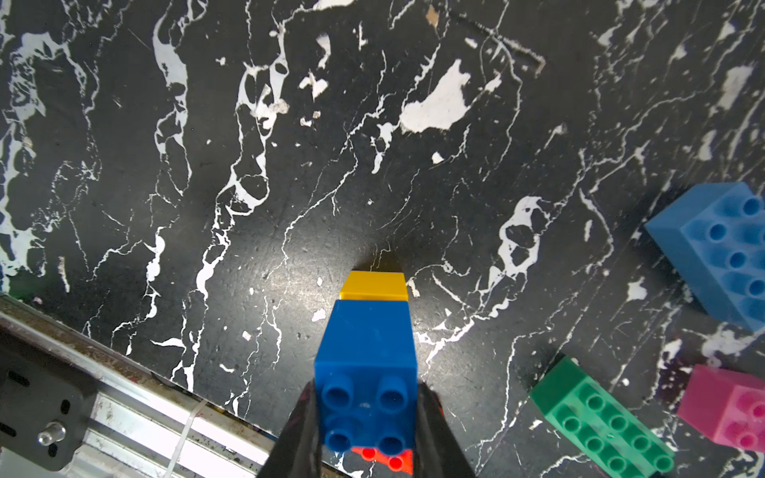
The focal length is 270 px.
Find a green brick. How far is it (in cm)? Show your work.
Location: (580, 409)
Edge pixels: (582, 451), (622, 406)
Span in the image = √((622 − 582)² + (451 − 406)²) = 60 px
Physical span ≈ 3.0 cm
Depth = focal length × physical span ÷ span in the image = 270 × 3.0 ÷ 60 = 13.5 cm
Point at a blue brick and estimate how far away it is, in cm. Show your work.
Location: (365, 365)
Edge pixels: (315, 376), (417, 378)
Span in the image = √((417 − 315)² + (378 − 376)²) = 102 px
Physical span ≈ 3.1 cm
Depth = focal length × physical span ÷ span in the image = 270 × 3.1 ÷ 102 = 8.2 cm
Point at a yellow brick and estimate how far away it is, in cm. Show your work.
Location: (367, 286)
Edge pixels: (343, 285), (406, 286)
Span in the image = √((406 − 343)² + (286 − 285)²) = 63 px
Physical span ≈ 3.1 cm
Depth = focal length × physical span ÷ span in the image = 270 × 3.1 ÷ 63 = 13.3 cm
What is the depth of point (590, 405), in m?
0.139
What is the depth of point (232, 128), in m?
0.151
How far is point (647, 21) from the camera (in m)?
0.131
